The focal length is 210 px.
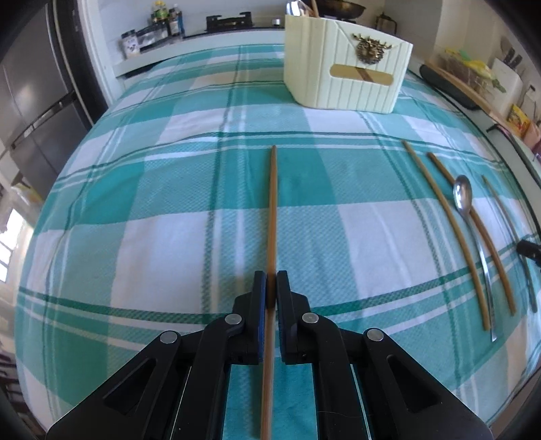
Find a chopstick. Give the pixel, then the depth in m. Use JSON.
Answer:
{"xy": [272, 210], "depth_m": 0.155}

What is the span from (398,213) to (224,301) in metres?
0.154

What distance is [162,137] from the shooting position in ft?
0.700

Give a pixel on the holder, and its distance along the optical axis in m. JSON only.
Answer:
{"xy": [345, 70], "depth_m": 0.197}

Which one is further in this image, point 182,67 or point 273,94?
point 182,67

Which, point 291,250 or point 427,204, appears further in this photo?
point 427,204

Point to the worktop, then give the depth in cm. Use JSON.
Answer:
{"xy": [168, 237], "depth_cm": 14.3}

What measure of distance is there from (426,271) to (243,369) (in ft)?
0.485

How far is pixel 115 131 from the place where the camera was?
235 mm

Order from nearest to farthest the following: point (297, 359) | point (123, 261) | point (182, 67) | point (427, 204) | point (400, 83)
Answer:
point (297, 359) → point (123, 261) → point (427, 204) → point (400, 83) → point (182, 67)

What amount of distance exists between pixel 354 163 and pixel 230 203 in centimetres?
12.3

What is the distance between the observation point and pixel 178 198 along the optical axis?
0.533 ft

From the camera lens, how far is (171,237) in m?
0.143

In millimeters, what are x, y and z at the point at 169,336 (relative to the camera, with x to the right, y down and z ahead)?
(-36, 42, 61)

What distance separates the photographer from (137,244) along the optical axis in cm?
13.9

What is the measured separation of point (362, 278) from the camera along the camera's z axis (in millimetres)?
127

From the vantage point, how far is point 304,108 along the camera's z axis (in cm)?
24.4

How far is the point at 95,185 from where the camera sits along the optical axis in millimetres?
175

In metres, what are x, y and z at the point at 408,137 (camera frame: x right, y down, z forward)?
(0.187, -0.113, 0.224)

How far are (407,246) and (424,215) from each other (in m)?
0.044
